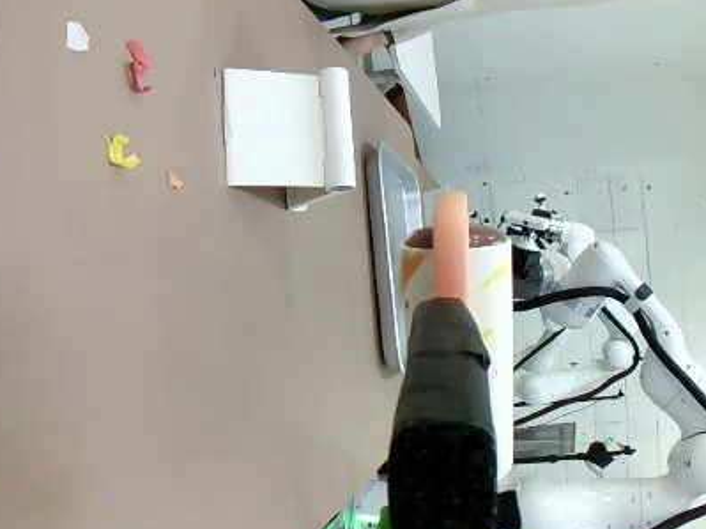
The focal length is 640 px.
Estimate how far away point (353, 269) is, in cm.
83.6
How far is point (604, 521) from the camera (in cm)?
105.1
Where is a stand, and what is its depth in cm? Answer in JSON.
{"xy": [282, 128], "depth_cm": 51.8}
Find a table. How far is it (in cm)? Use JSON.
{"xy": [61, 429], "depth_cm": 29.8}
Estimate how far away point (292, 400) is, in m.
0.611
